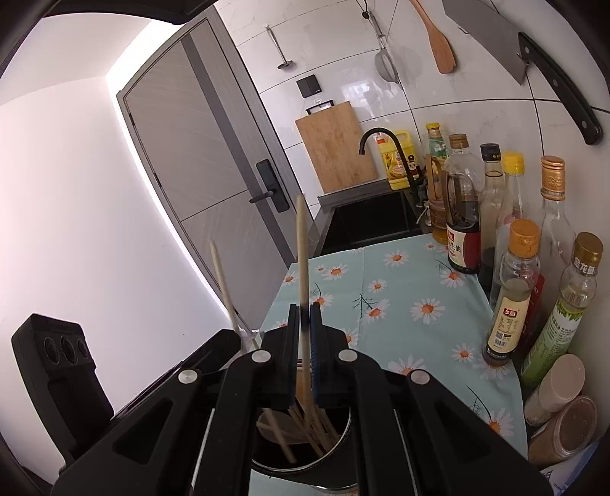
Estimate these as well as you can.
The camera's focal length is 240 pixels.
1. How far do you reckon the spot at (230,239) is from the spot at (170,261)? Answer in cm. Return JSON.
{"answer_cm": 46.6}
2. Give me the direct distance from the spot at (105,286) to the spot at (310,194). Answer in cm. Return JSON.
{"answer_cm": 122.4}
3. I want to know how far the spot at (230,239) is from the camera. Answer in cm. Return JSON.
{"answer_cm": 137.7}
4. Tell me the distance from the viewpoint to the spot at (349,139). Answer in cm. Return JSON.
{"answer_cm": 88.3}
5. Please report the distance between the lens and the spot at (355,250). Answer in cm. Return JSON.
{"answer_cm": 61.8}
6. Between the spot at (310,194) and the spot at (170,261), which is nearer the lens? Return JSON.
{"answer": "spot at (310,194)"}
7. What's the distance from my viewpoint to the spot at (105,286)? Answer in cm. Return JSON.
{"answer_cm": 94.2}
